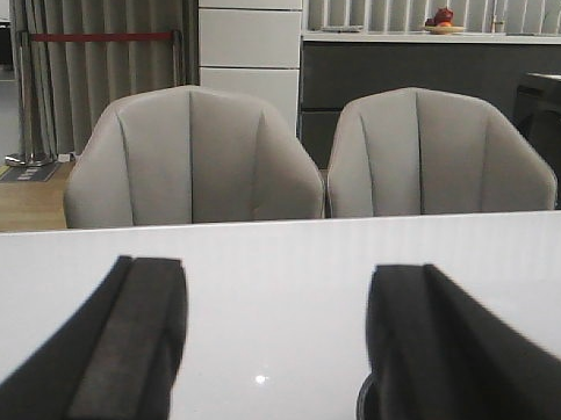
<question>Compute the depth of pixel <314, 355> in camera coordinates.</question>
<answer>approximately 58.0 centimetres</answer>
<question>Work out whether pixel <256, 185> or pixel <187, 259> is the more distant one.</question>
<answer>pixel <256, 185></answer>
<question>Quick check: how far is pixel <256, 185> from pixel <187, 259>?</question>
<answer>approximately 40.5 centimetres</answer>
